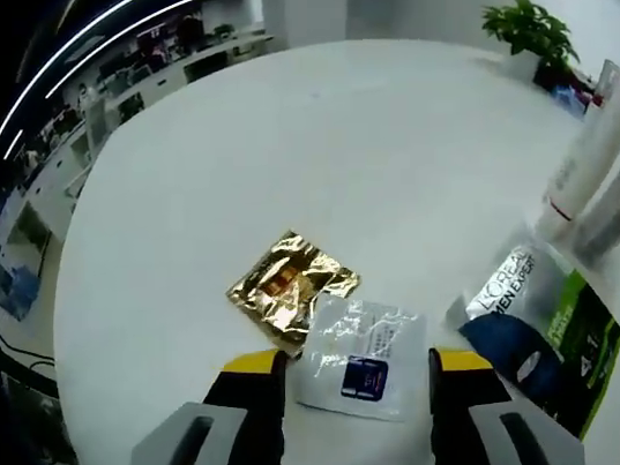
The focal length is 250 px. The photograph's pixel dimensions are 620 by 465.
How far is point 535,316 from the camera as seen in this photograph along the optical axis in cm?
9.8

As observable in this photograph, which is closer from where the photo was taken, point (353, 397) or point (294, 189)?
point (353, 397)

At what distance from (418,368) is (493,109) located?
41.7 cm

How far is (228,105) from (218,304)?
354mm

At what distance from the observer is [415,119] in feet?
0.843

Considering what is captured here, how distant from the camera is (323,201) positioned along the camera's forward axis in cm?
18.7

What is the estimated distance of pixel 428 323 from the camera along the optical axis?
0.388 ft

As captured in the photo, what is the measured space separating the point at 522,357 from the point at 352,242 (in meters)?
0.135

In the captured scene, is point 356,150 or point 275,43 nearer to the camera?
point 356,150

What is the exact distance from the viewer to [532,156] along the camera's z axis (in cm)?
20.1

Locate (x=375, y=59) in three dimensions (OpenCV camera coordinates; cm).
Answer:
(14.2, -43.4, 47.9)

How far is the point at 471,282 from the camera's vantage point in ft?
0.415

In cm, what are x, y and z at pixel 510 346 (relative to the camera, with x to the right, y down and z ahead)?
(11.3, 6.6, 9.3)

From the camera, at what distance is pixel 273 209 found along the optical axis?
0.190 meters

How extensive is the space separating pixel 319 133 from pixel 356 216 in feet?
0.421

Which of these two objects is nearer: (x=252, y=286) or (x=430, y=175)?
(x=252, y=286)

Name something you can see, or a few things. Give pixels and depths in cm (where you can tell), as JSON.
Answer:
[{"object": "crumpled gold foil sachet", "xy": [291, 289], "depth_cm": 14.6}, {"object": "dark blue label", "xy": [365, 381], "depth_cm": 10.6}, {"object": "white round table", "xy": [337, 159], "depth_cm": 21.8}, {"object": "tall white tube", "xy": [589, 148]}]

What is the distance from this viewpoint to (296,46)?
1908 millimetres
